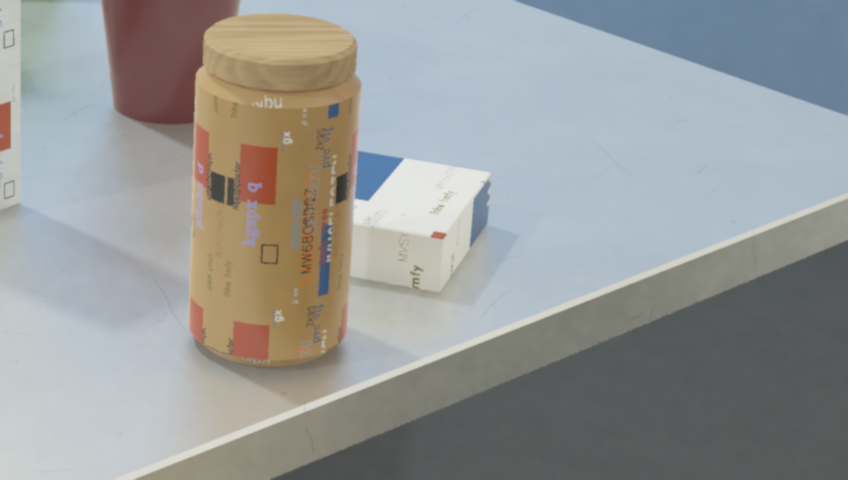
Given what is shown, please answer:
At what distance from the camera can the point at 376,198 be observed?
1.13 metres

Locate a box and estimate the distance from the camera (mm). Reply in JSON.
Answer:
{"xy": [415, 219], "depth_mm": 1107}

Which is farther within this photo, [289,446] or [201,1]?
[201,1]

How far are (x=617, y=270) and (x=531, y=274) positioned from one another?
0.04m

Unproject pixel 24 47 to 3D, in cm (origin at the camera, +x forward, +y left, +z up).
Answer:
(138.6, 23.9, 11.5)

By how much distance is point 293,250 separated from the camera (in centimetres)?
99.0

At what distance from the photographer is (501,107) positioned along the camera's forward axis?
4.418 ft

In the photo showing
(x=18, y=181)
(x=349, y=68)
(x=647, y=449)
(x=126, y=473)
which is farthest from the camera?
(x=647, y=449)

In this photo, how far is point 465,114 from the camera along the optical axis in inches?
52.42

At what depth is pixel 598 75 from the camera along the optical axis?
1411mm

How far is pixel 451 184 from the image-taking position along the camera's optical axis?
3.780 feet

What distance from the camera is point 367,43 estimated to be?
1438mm

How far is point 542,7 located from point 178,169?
8.074 ft

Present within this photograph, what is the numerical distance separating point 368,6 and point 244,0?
0.264 ft

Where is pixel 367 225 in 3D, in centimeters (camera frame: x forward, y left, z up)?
(109.8, 2.7, 0.7)

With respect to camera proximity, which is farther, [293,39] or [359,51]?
[359,51]

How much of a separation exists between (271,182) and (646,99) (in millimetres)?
450

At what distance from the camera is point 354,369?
3.346 feet
